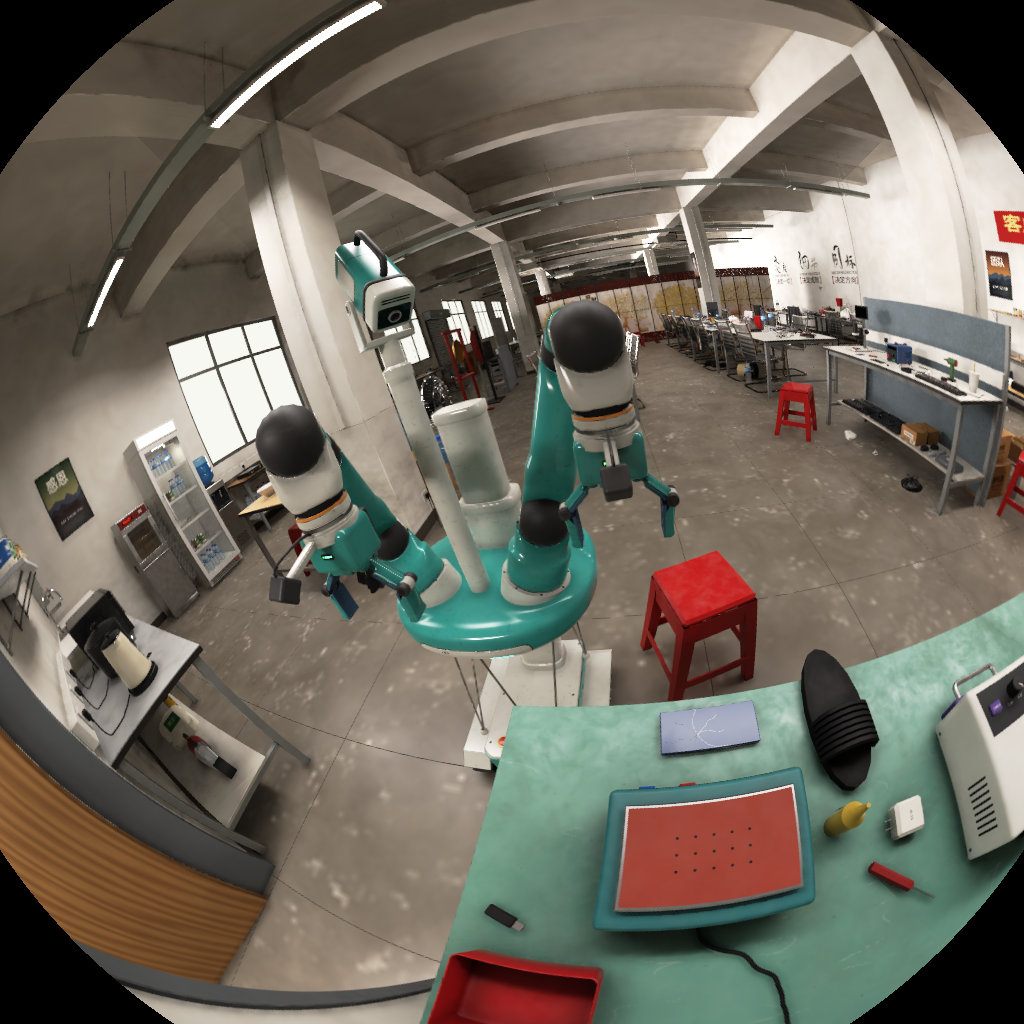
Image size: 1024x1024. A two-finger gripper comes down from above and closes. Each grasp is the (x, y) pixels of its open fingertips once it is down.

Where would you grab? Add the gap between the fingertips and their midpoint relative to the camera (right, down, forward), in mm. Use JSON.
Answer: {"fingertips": [[850, 797], [860, 829]], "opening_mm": 47, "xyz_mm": [391, 342, 180]}

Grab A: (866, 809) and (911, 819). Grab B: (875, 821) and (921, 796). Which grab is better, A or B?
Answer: B

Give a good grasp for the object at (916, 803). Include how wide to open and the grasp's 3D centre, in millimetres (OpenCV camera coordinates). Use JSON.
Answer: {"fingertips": [[887, 802], [916, 837]], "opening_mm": 84, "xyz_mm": [505, 399, 148]}

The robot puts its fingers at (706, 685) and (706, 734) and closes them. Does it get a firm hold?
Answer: No

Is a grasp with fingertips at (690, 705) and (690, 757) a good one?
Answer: Yes

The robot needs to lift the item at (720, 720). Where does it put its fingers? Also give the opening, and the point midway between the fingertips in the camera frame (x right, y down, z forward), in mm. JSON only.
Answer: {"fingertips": [[706, 703], [712, 754]], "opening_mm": 90, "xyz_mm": [292, 319, 426]}

